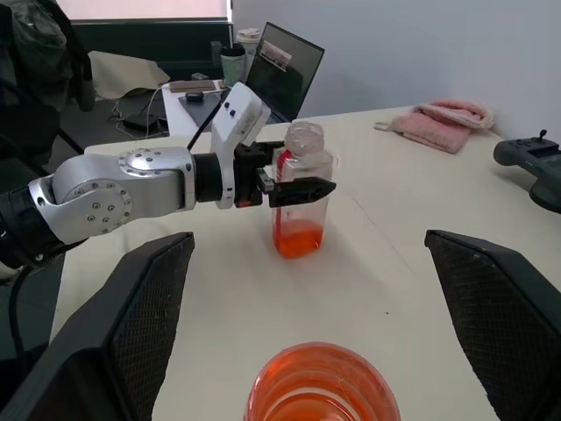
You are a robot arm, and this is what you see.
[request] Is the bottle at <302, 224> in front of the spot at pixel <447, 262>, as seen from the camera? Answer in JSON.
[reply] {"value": false}
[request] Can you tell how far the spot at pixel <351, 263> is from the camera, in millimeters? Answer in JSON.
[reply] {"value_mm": 398}
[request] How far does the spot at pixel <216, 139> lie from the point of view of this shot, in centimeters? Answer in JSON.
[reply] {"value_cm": 31.4}
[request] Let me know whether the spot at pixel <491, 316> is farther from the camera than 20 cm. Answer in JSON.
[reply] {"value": false}
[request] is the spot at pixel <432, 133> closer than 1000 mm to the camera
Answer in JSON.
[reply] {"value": true}
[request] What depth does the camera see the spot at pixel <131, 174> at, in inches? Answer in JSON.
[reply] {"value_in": 11.2}
